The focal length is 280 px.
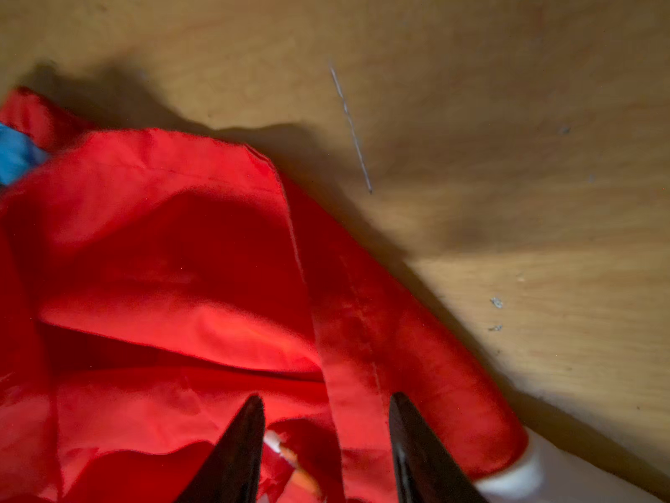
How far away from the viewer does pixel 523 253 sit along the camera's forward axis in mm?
119

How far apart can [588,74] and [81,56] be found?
239mm

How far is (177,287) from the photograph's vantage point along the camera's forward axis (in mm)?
125

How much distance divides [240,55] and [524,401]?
199 millimetres

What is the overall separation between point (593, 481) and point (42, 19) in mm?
343

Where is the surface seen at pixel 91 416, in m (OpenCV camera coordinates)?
(-0.130, 0.082, 0.144)

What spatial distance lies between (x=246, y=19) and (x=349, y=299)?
4.89 inches

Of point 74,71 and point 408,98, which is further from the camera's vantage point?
point 74,71

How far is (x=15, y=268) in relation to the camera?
0.142 m

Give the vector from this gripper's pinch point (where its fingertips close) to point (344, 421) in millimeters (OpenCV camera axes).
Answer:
(9, 12, 15)

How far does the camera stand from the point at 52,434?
148mm

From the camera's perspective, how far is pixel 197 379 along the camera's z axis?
0.450 feet

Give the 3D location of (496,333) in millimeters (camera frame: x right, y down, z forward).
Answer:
(72, 34, 129)

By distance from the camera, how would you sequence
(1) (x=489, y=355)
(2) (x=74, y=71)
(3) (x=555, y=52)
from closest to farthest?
1. (3) (x=555, y=52)
2. (1) (x=489, y=355)
3. (2) (x=74, y=71)

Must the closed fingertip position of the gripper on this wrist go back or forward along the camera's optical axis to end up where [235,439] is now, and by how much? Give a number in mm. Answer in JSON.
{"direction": "back", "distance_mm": 23}

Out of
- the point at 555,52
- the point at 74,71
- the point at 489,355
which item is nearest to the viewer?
the point at 555,52

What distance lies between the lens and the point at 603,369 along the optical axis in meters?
0.122

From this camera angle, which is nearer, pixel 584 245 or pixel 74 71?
pixel 584 245

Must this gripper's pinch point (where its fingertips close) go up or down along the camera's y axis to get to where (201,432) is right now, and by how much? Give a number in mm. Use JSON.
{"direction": "down", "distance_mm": 38}

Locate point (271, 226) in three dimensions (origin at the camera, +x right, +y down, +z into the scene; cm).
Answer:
(-3.1, -1.2, 13.5)

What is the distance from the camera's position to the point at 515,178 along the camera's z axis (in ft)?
0.370

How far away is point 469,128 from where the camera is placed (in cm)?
11.3

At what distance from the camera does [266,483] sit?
0.458 ft

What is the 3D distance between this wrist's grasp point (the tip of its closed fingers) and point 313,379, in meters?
0.043

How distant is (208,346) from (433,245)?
0.112 metres

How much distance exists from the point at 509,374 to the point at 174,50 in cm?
21.6
